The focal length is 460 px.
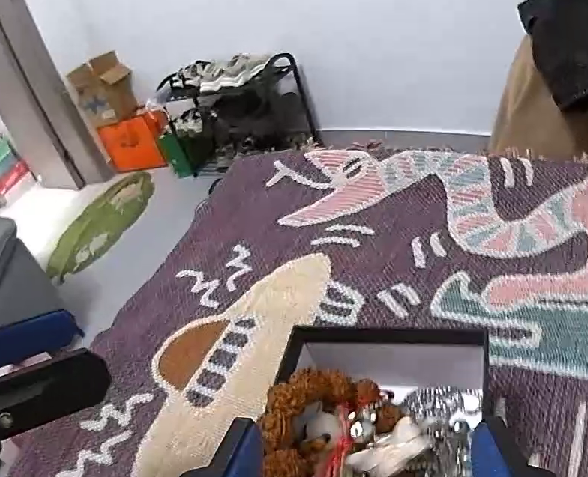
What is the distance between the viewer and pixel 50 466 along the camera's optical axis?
0.288m

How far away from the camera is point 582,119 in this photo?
0.432 m

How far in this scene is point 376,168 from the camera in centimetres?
42.1

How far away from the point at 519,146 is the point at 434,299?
0.295 m

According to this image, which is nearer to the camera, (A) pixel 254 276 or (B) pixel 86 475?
(B) pixel 86 475

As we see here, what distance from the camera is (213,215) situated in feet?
1.506

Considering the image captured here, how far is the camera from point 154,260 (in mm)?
1834

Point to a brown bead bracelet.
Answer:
(295, 448)

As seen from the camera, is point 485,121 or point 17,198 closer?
point 485,121

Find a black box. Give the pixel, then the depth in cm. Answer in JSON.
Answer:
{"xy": [396, 337], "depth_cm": 22.9}

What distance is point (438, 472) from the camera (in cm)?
20.3

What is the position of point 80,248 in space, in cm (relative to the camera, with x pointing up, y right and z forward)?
(-1.8, -106.7, 213.9)

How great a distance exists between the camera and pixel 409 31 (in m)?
1.508

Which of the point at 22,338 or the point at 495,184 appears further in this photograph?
the point at 495,184

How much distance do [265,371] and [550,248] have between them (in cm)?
22.6

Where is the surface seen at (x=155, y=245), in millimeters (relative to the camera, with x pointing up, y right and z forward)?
(-18, -586, 1900)

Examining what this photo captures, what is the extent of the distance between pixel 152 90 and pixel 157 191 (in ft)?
1.790

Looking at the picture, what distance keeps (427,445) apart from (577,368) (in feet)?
0.363

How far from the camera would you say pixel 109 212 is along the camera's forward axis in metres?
2.323
